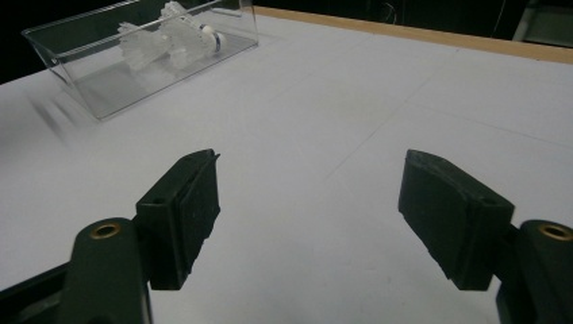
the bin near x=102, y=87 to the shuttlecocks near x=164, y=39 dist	10.7 cm
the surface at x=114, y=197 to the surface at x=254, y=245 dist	15.2 cm
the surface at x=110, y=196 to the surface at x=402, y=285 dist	26.5 cm
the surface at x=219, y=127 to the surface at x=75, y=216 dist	16.7 cm
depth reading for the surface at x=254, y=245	22.7 cm
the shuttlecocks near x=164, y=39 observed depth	41.6 cm
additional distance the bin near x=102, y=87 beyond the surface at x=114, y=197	10.0 cm
